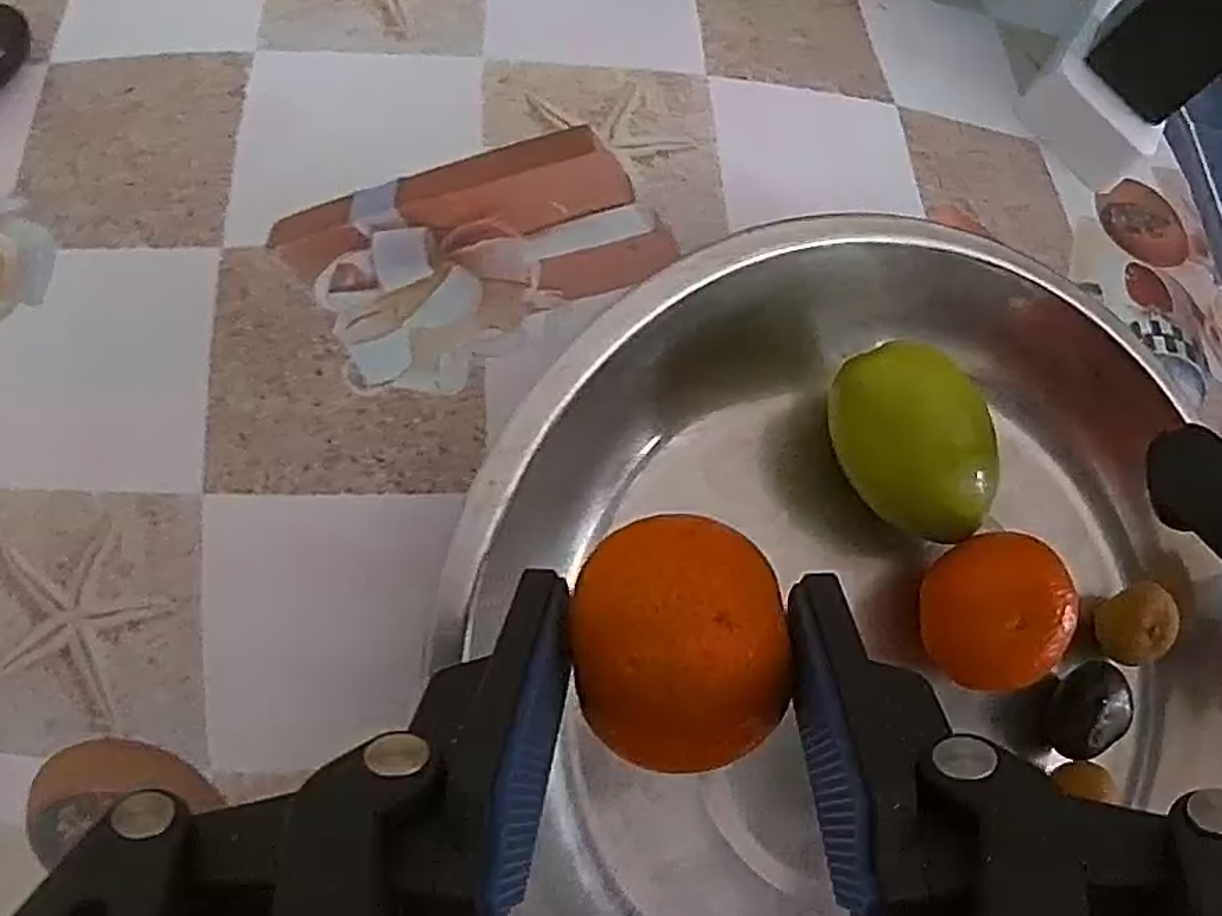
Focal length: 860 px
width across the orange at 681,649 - 28 mm
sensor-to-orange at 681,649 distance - 102 mm
